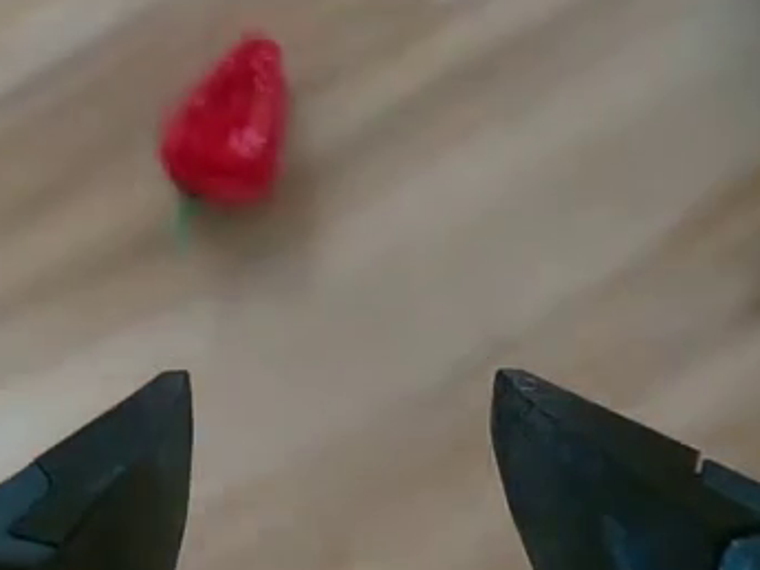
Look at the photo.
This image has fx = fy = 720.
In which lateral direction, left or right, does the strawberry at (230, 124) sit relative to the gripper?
left
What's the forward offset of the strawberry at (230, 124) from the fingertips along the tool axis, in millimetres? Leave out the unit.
64
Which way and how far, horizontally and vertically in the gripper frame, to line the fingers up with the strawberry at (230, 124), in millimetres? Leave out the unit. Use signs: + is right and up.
[-24, 32]
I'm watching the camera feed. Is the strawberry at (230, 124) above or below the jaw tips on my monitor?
above
